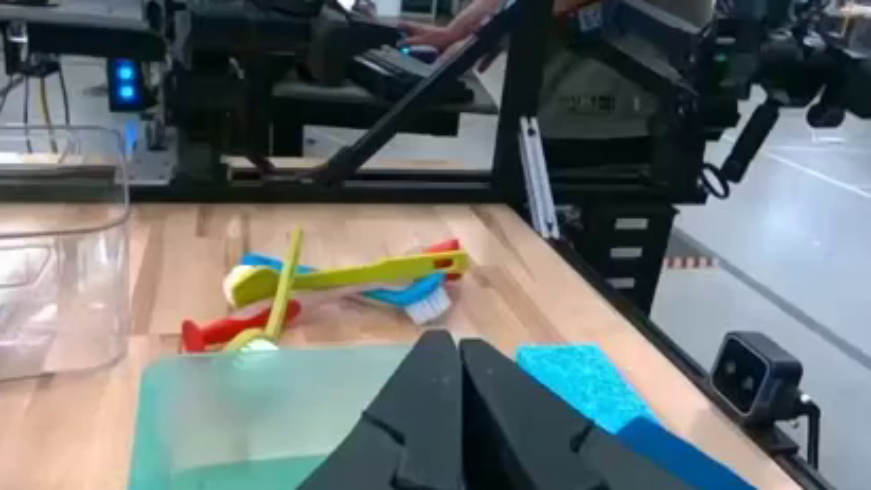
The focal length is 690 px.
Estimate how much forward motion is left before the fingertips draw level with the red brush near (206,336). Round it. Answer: 35 centimeters.
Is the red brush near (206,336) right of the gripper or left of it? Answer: Left.
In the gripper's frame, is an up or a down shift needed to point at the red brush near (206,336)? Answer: Down.
